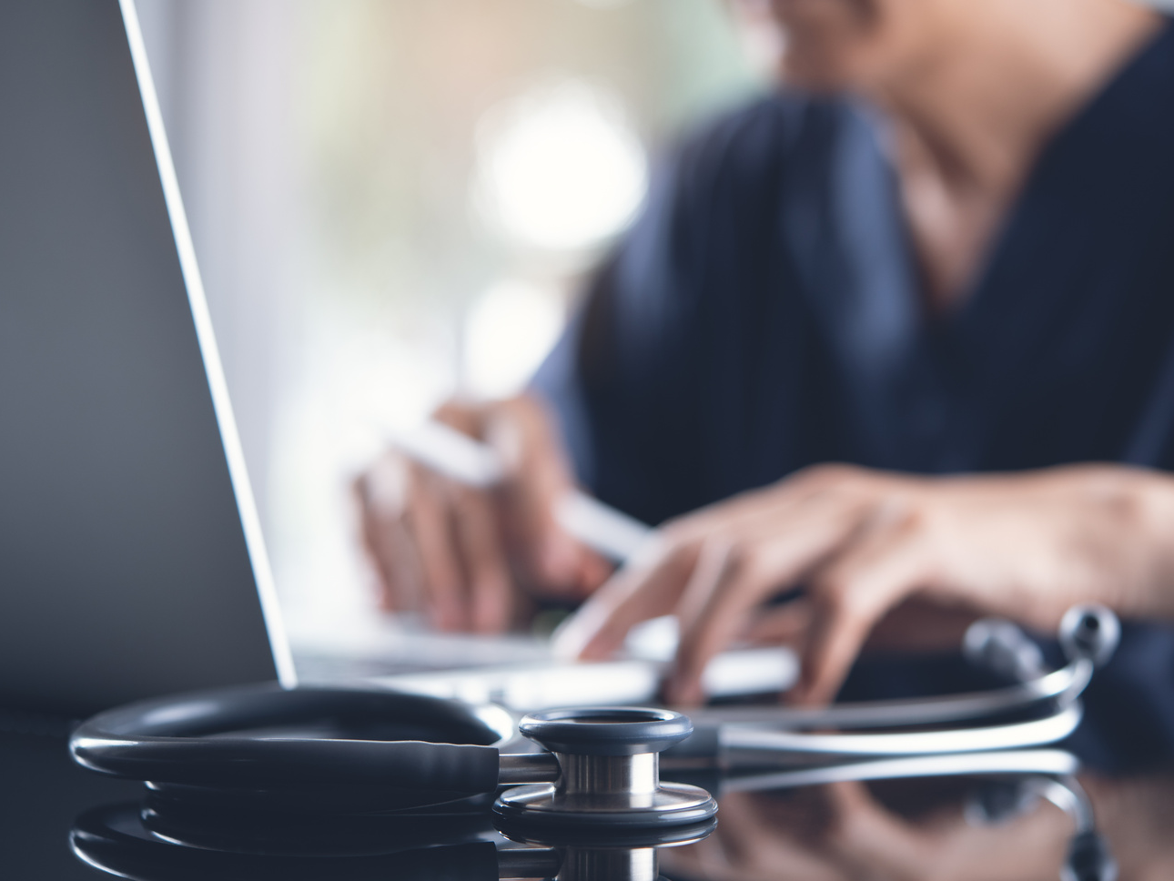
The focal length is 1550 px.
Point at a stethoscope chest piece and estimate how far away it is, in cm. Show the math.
Position in the image: (607, 773)
Endpoints: (496, 801), (703, 790)
Apparent span = sqrt((703 - 496)^2 + (801 - 790)^2) = 207 px
Physical span: about 4.3 cm
Distance = focal length * physical span / apparent span = 1550 * 4.3 / 207 = 32.2 cm
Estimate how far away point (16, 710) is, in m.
0.414
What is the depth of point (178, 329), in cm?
36.4
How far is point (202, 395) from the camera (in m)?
0.366
